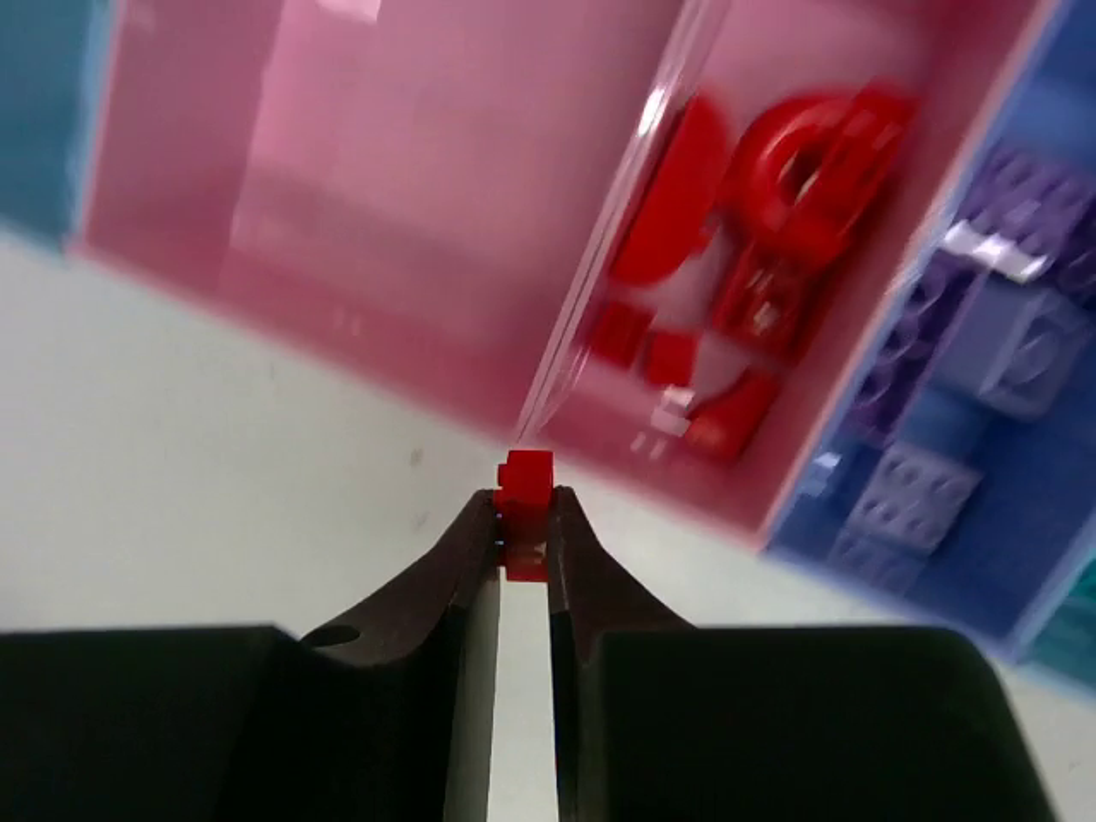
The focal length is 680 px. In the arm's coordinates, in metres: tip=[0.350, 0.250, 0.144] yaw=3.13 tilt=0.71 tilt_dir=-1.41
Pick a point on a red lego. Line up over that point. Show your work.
Red lego: pixel (526, 473)
Spot straight below the gripper: (557, 457)
Offset right in the picture ≈ 0.002 m
Offset up in the picture ≈ 0.008 m (measured parallel to the ground, though from here the point appears below the landing spot)
Picture right, in the arm's axes = (cos(yaw), sin(yaw)) = (cos(3.13), sin(3.13)) = (-1.000, 0.012)
Picture up, in the arm's axes = (-sin(yaw), cos(yaw)) = (-0.012, -1.000)
Move = offset right × picture right + offset up × picture up = 0.002 × (-1.000, 0.012) + 0.008 × (-0.012, -1.000) = (-0.002, -0.008) m
Goal = tip + move = (0.350, 0.250) + (-0.002, -0.008) = (0.348, 0.242) m
Length of the move = √((-0.002)² + (-0.008)²) = 0.008 m
Lined up to begin with (within 0.02 m)? 0.008 < 0.02, so yes
